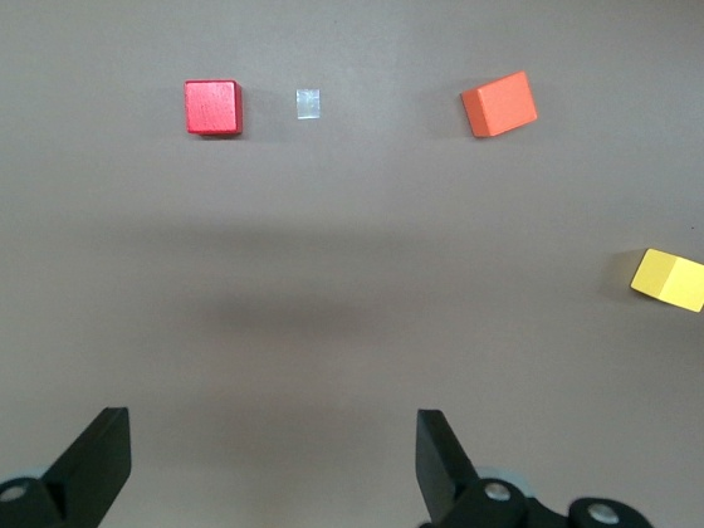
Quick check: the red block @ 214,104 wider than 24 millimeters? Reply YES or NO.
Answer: YES
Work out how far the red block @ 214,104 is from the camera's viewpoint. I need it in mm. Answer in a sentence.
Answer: The depth of the red block @ 214,104 is 474 millimeters.
